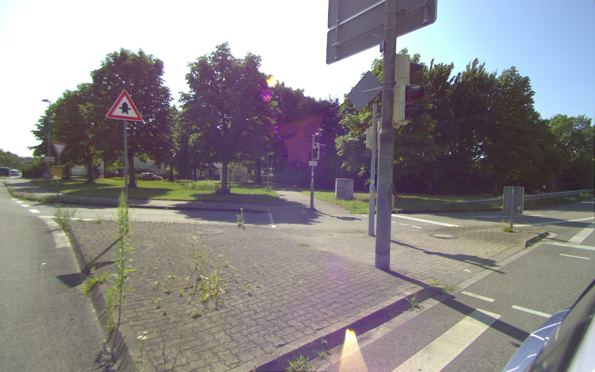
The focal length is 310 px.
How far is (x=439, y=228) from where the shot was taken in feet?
31.0

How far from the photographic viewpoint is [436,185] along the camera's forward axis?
31449 millimetres

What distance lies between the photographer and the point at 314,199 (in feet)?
64.1

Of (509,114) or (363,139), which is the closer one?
(363,139)

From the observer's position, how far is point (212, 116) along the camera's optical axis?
1911cm

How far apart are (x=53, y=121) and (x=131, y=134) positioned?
20166 mm

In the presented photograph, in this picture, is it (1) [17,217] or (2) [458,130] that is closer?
(1) [17,217]

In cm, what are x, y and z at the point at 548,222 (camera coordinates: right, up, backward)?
(924, -140, -1117)

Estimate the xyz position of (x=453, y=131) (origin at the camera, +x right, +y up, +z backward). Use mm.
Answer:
(13516, 4159, -25928)

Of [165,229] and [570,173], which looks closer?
[165,229]

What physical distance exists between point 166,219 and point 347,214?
7.43 metres

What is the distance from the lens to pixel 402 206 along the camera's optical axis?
15794 millimetres

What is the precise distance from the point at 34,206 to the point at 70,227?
9.14 metres

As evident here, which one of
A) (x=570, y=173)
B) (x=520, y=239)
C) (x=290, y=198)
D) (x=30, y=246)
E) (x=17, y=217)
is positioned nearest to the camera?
(x=30, y=246)

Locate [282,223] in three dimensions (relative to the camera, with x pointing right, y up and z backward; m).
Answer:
(-0.39, -1.36, -10.60)

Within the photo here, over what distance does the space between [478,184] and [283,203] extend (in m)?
27.0

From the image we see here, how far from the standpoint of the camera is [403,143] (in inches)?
821

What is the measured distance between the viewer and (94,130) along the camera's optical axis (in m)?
24.5

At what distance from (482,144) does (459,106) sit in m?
4.48

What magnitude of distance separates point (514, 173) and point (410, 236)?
28538mm

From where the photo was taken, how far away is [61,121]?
32.8 m

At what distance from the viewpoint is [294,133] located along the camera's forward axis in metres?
35.8

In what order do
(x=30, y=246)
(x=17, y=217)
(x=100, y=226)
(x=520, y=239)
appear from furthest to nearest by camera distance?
(x=17, y=217)
(x=100, y=226)
(x=520, y=239)
(x=30, y=246)
